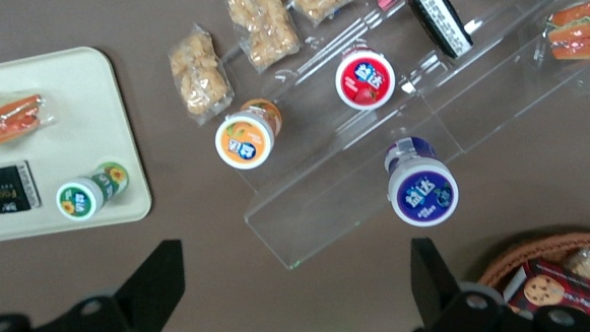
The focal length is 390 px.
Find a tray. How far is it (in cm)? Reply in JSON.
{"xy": [89, 135], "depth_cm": 57.6}
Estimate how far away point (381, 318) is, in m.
0.61
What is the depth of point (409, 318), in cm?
61.0
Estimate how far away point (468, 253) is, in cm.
57.8
